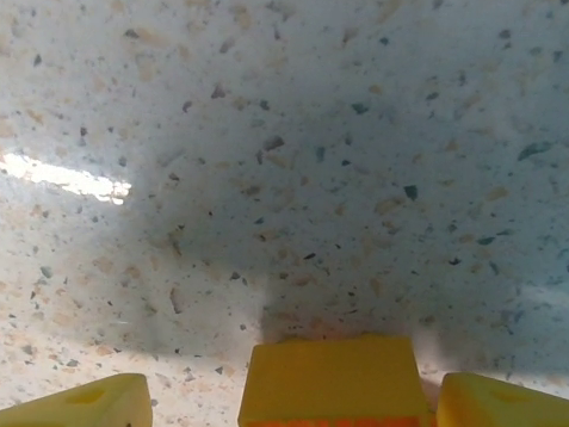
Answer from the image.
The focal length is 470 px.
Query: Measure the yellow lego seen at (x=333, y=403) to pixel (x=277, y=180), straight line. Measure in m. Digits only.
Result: 0.040
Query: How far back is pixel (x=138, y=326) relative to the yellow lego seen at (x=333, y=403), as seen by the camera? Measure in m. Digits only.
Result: 0.023
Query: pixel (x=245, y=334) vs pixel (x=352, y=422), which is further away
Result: pixel (x=245, y=334)
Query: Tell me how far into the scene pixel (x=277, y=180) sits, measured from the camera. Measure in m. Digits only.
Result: 0.085
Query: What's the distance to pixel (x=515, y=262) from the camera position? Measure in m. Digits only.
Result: 0.088
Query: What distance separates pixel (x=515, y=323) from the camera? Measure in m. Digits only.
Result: 0.094
